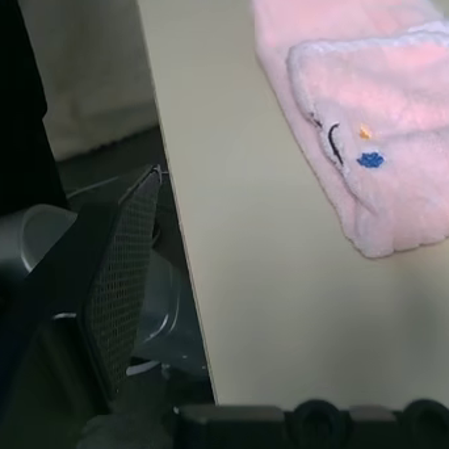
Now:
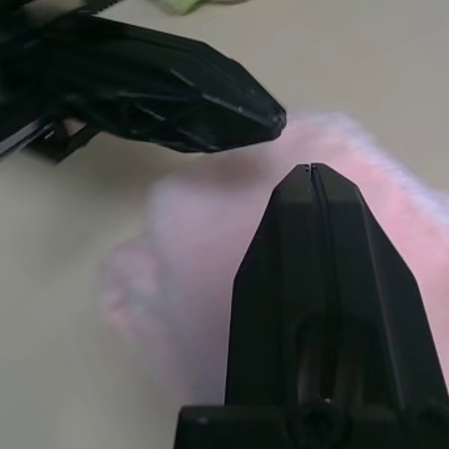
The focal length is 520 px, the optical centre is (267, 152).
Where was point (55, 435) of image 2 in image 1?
[214, 155]
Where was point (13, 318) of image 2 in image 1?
[200, 92]
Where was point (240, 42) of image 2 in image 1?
out of view
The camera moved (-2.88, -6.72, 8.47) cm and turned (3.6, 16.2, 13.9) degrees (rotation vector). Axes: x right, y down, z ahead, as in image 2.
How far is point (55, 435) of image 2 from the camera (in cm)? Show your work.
Same point in image 1: (214, 155)
Lens distortion: small
Without the rotation = (214, 155) rotated by (-3.6, -16.2, -13.9) degrees = (64, 221)
Disparity in y = 221 - 435 = -214 px
Pixels from centre = 221 - 152 = 69 px
Depth = (focal length * move down - pixels from centre * move ahead) / disparity = (520 * (-6.72) - 69 * 8.47) / (-214) = (-3494.4 - 584.43) / (-214) = -4078.83 / (-214) = 19.1 cm
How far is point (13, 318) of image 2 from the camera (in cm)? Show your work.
Same point in image 1: (200, 92)
Lens distortion: small
Without the rotation = (200, 92) rotated by (-3.6, -16.2, -13.9) degrees = (33, 159)
Disparity in y = 159 - 318 = -159 px
Pixels from centre = 159 - 152 = 7 px
Depth = (focal length * move down - pixels from centre * move ahead) / disparity = (520 * (-6.72) - 7 * 8.47) / (-159) = (-3494.4 - 59.29) / (-159) = -3553.69 / (-159) = 22.4 cm
